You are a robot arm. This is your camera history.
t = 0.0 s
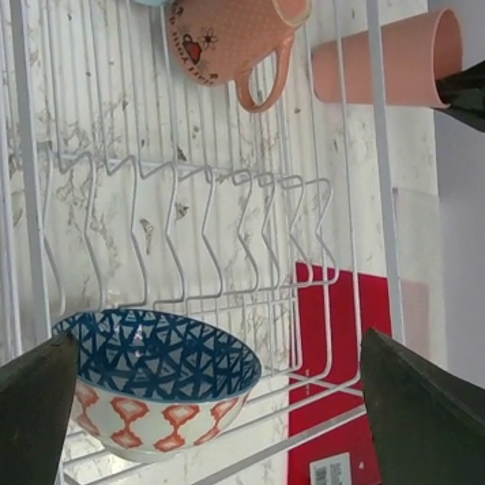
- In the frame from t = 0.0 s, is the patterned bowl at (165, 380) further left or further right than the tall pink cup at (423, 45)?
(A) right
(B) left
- (B)
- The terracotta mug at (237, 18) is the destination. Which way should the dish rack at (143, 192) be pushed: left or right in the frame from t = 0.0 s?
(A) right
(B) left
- (A)
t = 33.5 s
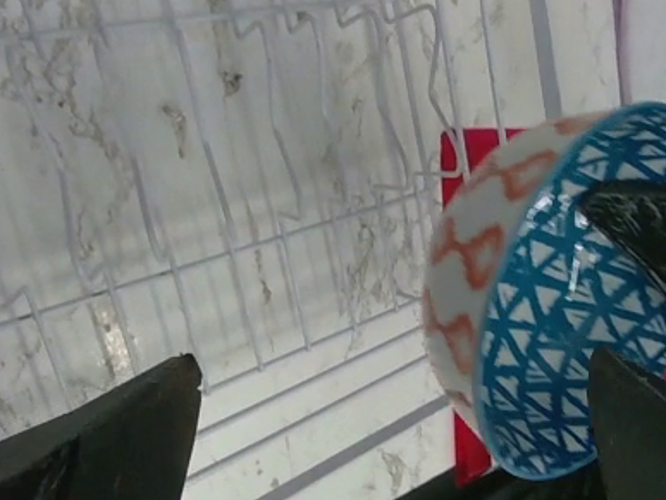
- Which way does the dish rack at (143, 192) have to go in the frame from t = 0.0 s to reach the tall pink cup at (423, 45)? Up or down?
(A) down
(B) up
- (B)
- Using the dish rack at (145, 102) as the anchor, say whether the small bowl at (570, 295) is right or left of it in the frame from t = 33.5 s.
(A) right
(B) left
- (A)
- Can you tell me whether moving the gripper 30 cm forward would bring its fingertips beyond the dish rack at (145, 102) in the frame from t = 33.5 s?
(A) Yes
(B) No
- (A)
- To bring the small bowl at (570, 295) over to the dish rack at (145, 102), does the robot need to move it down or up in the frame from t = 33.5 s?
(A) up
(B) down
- (A)
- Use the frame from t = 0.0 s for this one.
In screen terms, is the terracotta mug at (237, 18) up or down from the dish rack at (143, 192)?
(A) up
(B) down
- (A)
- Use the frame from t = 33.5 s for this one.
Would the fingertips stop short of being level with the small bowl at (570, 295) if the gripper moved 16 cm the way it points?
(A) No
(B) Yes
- (A)
